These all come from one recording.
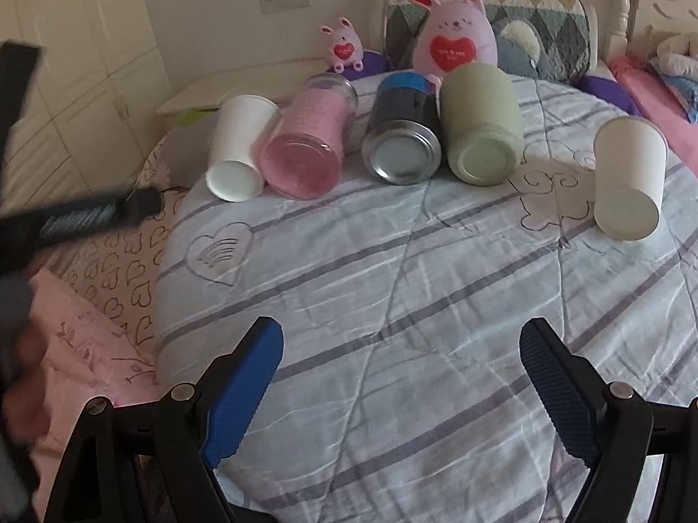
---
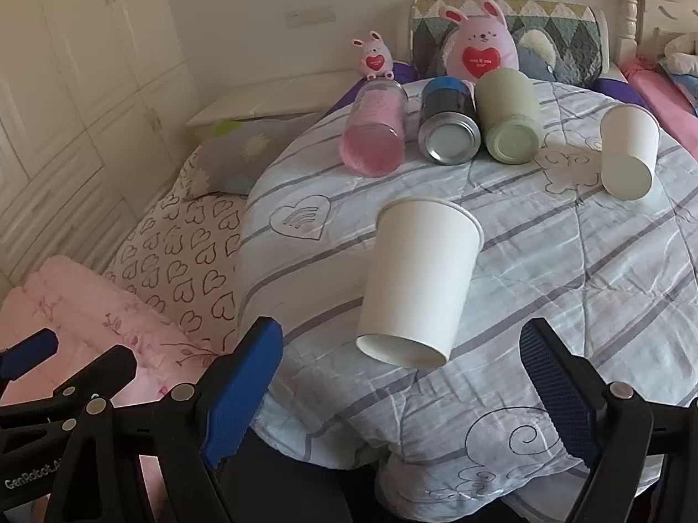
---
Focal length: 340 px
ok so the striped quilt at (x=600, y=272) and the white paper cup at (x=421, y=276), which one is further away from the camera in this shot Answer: The striped quilt
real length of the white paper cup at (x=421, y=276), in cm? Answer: About 10.4 cm
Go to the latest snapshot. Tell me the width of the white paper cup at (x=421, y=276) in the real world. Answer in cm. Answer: About 5.7 cm
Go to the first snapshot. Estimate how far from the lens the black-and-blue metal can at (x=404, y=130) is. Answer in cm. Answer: About 24.6 cm
